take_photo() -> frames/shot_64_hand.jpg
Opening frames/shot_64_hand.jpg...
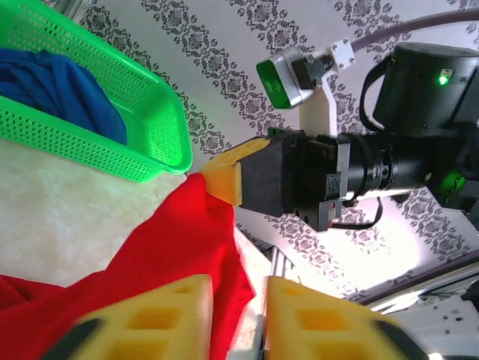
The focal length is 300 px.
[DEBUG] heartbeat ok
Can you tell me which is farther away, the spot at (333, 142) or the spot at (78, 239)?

the spot at (78, 239)

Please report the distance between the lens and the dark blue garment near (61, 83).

0.435 m

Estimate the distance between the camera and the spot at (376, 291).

0.784 m

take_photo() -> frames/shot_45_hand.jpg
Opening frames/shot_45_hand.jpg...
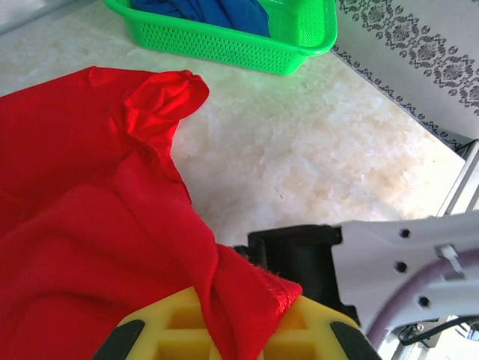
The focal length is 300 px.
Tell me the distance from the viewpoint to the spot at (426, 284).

0.145 m

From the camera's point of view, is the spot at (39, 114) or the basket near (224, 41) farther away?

the basket near (224, 41)

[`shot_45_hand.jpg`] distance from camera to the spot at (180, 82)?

0.469 m

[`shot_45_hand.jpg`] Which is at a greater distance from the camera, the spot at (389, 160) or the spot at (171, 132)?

the spot at (389, 160)

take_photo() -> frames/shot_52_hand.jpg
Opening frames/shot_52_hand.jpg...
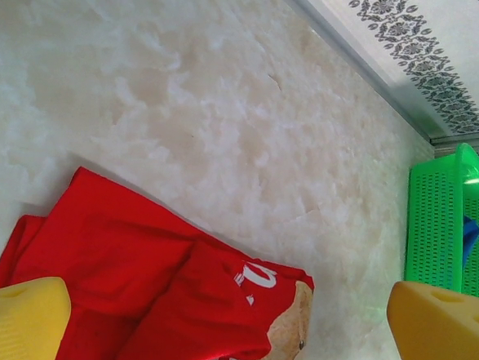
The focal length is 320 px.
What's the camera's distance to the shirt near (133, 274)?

0.250 m

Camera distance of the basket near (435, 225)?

0.607 m

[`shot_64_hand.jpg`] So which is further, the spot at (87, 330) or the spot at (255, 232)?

the spot at (255, 232)

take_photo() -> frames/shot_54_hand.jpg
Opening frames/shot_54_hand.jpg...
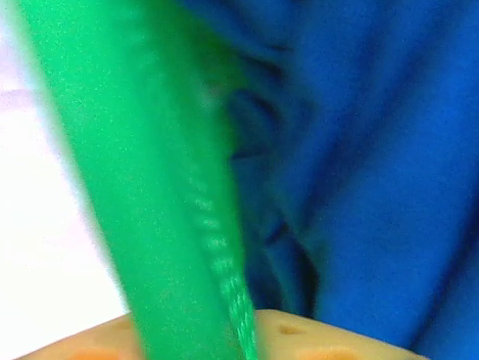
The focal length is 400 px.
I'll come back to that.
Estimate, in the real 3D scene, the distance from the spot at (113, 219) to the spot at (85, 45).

0.027 m

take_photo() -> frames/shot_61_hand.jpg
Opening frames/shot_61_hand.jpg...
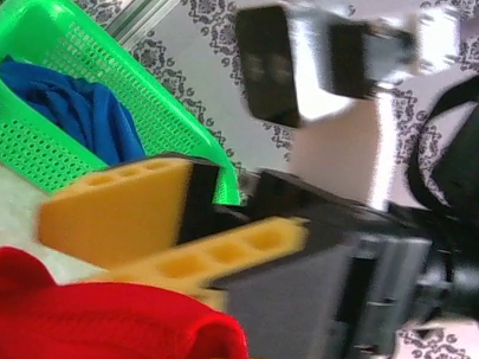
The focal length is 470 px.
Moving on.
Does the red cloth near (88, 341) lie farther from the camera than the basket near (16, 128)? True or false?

false

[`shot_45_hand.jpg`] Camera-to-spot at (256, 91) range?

0.525 m

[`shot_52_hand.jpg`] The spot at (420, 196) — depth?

0.650 m

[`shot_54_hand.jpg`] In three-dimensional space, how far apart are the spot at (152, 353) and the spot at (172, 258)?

0.015 m

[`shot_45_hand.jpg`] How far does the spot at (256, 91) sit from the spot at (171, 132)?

0.177 m

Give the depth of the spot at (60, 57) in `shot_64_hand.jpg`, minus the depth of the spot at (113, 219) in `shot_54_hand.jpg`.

0.390 m

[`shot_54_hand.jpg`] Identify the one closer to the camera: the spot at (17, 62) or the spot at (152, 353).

the spot at (152, 353)

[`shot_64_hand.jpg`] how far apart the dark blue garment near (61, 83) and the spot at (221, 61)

0.311 m

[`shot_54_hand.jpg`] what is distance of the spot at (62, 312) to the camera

0.152 m

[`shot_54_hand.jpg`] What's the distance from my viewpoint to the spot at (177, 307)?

0.063 m

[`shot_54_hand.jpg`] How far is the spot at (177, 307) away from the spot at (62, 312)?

0.112 m

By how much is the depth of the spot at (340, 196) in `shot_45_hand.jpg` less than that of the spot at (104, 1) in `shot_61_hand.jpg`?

0.238 m

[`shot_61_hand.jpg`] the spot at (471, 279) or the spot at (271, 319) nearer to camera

the spot at (271, 319)

